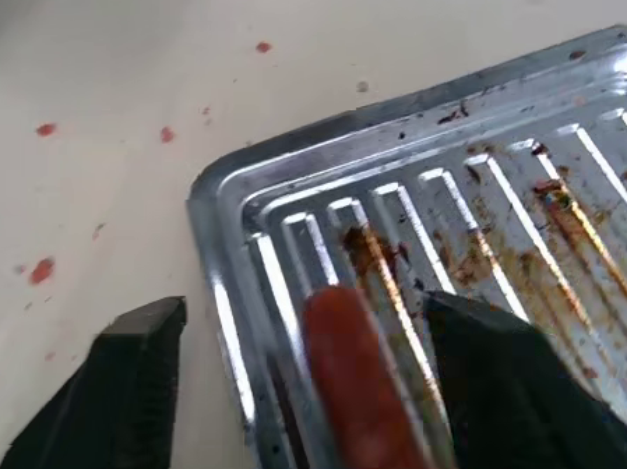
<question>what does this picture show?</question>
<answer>a reddish sausage sits on a ridged metal tray with brown stains, between the dark fingers of a gripper.</answer>
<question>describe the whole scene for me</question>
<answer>a shiny metal tray with raised ridges and brown, burnt-looking stains rests on a pale surface dotted with red spots. a reddish sausage lies on the tray near its corner, and two dark gripper fingers reach in from the bottom of the view.</answer>
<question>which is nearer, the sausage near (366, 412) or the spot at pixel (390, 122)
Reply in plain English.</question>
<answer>It's the sausage near (366, 412).</answer>
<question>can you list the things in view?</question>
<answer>a sausage, a ridged metal tray, two dark gripper fingers and a pale surface with red spots.</answer>
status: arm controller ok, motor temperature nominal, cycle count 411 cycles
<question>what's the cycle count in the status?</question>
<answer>411 cycles</answer>
